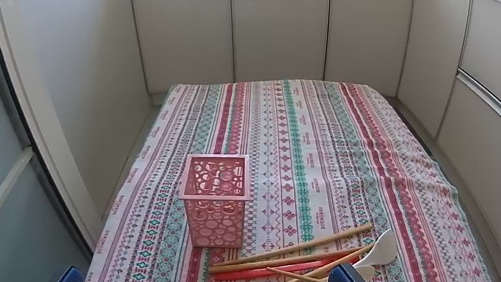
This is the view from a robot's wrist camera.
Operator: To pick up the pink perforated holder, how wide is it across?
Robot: 6.9 cm
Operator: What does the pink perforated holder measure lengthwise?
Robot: 12.0 cm
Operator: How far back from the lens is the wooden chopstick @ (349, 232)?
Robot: 38.2 cm
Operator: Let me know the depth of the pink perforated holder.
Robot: 34.4 cm
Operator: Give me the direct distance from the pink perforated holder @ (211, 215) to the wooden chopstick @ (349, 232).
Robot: 20.5 cm
